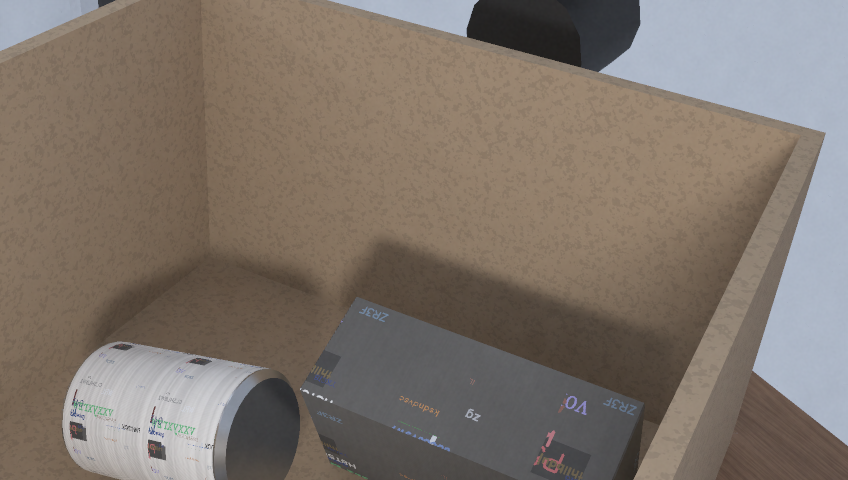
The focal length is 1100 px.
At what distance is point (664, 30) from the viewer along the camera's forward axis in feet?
12.284

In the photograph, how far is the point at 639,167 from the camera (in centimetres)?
61.6

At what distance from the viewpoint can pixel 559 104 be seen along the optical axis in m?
0.621

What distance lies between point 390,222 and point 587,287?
0.449ft

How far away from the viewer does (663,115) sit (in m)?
0.595

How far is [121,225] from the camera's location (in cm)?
70.2

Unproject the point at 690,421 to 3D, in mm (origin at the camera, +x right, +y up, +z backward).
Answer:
(91, -62, -373)

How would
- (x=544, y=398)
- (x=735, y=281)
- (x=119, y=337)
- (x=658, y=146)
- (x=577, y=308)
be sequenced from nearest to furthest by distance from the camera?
(x=735, y=281) < (x=544, y=398) < (x=658, y=146) < (x=577, y=308) < (x=119, y=337)

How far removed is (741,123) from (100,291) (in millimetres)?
406

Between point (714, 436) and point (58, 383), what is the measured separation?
15.97 inches

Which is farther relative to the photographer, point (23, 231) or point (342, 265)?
point (342, 265)

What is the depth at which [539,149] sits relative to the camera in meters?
0.640

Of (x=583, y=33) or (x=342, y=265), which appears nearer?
(x=583, y=33)

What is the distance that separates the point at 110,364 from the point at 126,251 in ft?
0.465

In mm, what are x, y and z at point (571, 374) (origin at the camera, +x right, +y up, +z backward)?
(95, -87, -708)

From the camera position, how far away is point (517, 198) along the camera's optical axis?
663mm

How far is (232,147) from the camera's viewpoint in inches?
29.57
